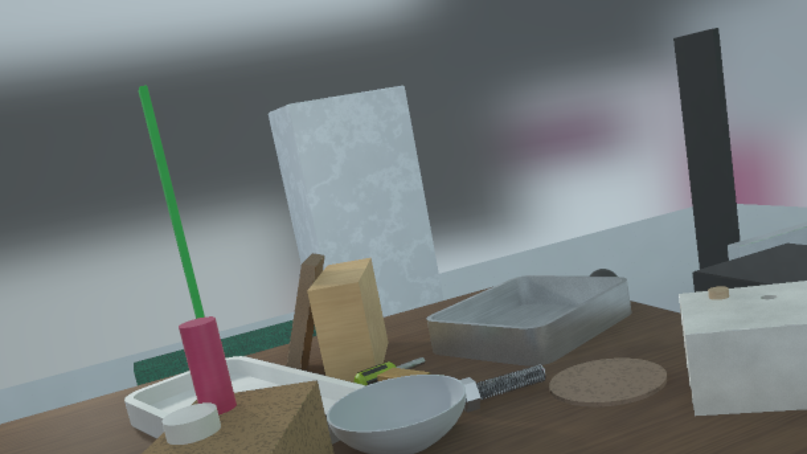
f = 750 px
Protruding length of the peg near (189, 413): 0.013 meters
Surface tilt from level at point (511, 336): 90°
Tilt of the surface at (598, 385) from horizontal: 0°
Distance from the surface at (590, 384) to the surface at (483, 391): 0.093 meters
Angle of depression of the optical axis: 8°
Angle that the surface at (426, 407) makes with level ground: 42°
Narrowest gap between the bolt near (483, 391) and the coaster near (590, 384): 0.004 meters
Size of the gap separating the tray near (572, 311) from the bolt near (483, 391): 0.047 meters
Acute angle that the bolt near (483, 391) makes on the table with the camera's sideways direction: 16°
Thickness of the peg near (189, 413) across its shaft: 0.034 meters
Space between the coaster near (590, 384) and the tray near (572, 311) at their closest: 0.035 meters
